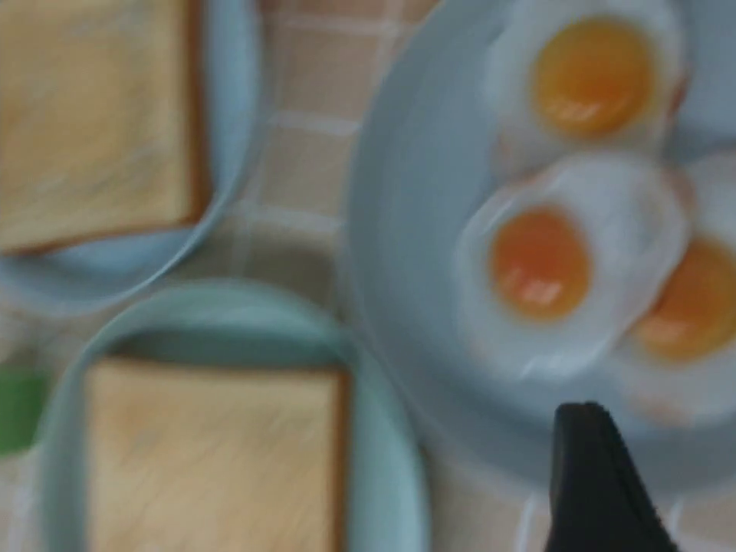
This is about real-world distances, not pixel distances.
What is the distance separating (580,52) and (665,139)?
43mm

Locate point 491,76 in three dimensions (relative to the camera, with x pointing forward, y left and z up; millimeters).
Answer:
(261, -46, 75)

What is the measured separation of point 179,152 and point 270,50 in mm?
61

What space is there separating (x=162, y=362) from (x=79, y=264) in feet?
0.23

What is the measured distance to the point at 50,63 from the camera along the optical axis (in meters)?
0.34

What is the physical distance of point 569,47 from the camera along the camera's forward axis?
24.5 cm

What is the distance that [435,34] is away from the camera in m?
0.27

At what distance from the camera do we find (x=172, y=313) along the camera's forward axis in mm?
315

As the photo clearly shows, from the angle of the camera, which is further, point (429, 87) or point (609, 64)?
point (429, 87)

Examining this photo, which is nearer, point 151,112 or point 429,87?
point 429,87

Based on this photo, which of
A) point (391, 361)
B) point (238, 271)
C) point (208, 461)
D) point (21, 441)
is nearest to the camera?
point (391, 361)

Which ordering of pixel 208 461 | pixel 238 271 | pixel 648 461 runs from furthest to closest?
pixel 238 271, pixel 208 461, pixel 648 461

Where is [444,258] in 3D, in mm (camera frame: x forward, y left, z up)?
(272, -30, 7)

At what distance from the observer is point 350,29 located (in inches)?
11.69

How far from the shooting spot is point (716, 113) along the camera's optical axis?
23.3 centimetres

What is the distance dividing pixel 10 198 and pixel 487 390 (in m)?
0.24

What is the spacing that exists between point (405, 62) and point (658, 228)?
114 mm

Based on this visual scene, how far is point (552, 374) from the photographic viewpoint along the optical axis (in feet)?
0.83

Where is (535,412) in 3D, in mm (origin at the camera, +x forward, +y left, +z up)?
(253, -62, -50)

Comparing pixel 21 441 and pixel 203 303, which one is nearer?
pixel 203 303

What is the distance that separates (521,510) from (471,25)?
0.606 ft

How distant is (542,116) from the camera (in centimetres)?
25.1

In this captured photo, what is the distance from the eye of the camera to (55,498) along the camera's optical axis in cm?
32.9
